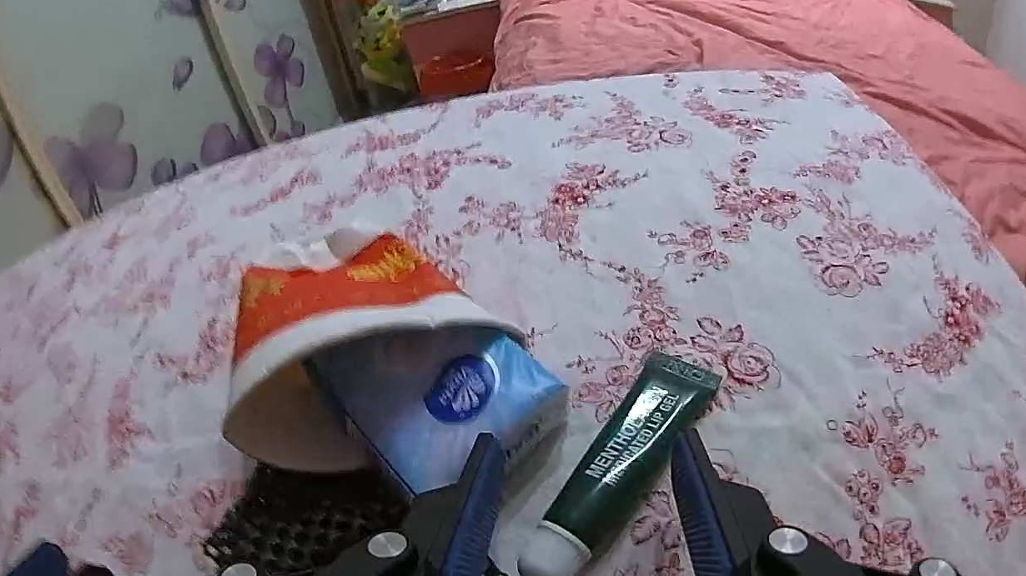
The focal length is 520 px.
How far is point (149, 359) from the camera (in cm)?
18.5
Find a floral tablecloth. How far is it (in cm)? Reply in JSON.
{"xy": [802, 292], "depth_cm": 17.6}
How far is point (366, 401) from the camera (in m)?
0.13
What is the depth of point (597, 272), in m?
0.19
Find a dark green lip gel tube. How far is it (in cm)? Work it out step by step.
Pixel: (635, 450)
Edges: (580, 460), (642, 501)
Size in the image = sqrt((642 - 580)^2 + (501 - 460)^2) = 74 px
Real size: about 1.9 cm
Depth = focal length * real size / size in the image = 520 * 1.9 / 74 = 13.4 cm
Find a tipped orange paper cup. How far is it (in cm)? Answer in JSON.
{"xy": [343, 317], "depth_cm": 12.3}
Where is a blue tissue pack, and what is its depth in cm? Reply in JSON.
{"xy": [443, 408], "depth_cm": 12.8}
